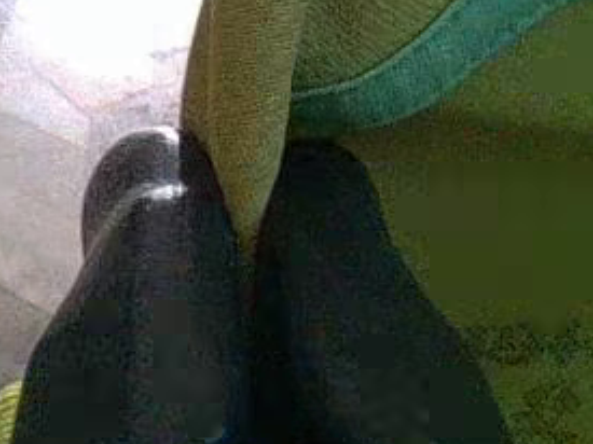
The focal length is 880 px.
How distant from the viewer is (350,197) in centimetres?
7.4

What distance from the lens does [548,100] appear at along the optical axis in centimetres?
9.6

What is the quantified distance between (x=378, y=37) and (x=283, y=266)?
2.5 cm

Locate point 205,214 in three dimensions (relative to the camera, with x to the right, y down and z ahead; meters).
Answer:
(-0.007, -0.001, 0.070)

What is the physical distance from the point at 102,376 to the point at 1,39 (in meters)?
1.273

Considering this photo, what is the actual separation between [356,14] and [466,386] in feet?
0.111

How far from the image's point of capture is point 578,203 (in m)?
0.107

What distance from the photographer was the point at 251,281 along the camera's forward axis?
7.3 centimetres

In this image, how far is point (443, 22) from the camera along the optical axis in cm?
8.3

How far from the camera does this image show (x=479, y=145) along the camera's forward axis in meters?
0.099

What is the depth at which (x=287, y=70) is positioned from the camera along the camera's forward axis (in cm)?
7.5

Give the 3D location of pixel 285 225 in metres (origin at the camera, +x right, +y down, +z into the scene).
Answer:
(-0.001, 0.000, 0.071)

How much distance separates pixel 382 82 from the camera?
8.2cm

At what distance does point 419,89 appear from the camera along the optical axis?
8.4 cm

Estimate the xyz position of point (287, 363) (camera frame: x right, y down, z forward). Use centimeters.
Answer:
(-0.1, 1.0, 6.6)
